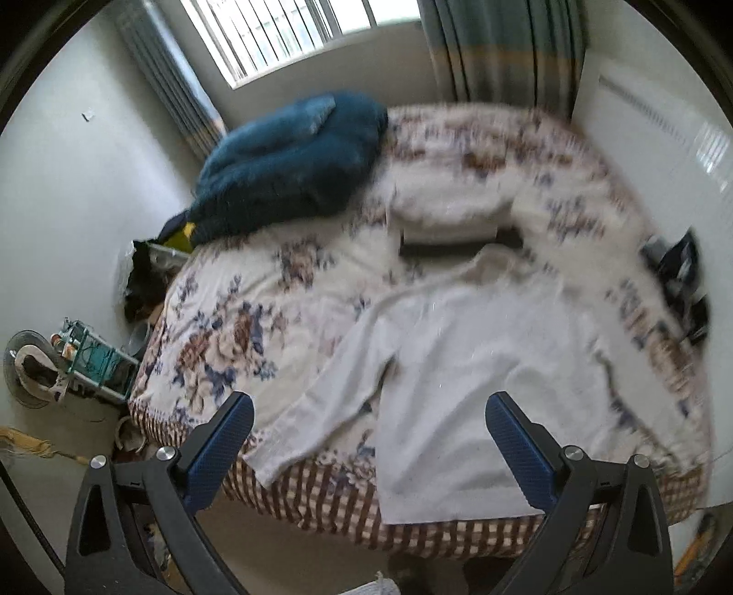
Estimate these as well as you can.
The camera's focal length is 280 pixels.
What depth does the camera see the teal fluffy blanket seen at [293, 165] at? ~80.2 centimeters
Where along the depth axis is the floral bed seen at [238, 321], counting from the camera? ~77.8 centimeters
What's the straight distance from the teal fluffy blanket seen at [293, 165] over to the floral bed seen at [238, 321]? ~52.7 centimeters
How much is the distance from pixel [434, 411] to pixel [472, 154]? ~91.8 centimeters
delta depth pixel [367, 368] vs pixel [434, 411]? ~8.2 centimeters
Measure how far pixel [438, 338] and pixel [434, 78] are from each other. ~159.1 centimeters
